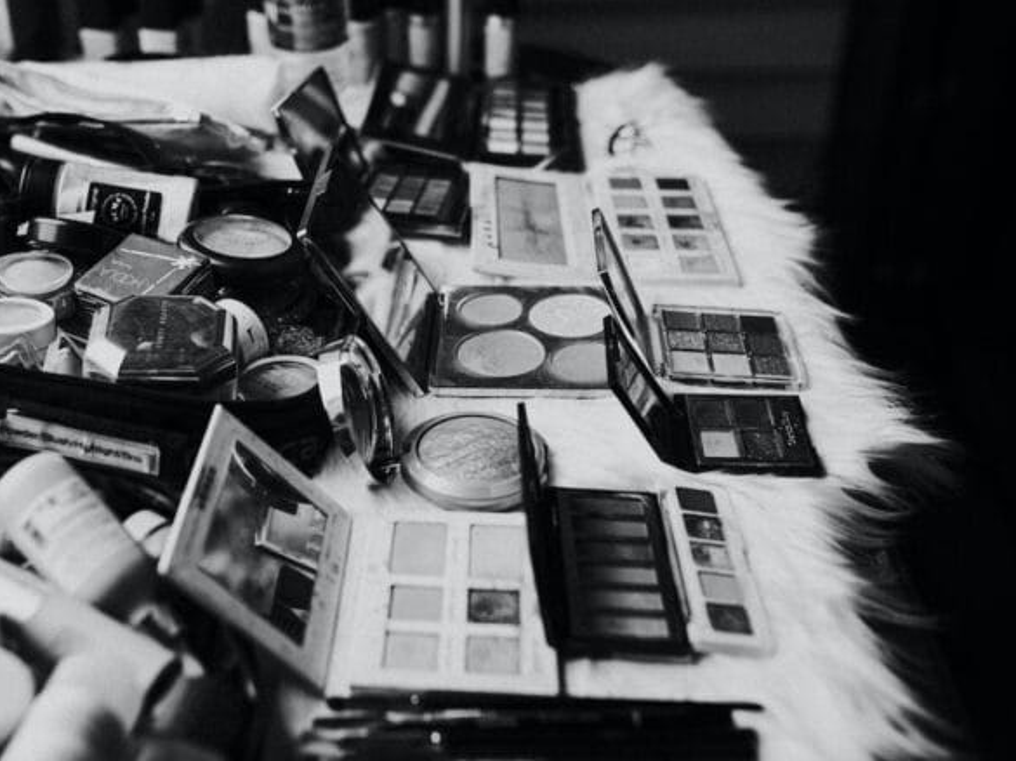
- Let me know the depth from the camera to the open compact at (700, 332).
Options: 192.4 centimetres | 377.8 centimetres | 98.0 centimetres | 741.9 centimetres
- 98.0 centimetres
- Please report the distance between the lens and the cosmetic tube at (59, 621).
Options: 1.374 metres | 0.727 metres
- 0.727 metres
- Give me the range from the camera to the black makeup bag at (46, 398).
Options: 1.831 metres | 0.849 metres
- 0.849 metres
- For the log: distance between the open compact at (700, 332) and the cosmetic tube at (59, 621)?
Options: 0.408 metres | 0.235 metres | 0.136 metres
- 0.408 metres
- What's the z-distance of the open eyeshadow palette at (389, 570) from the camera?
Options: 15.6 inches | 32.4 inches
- 32.4 inches
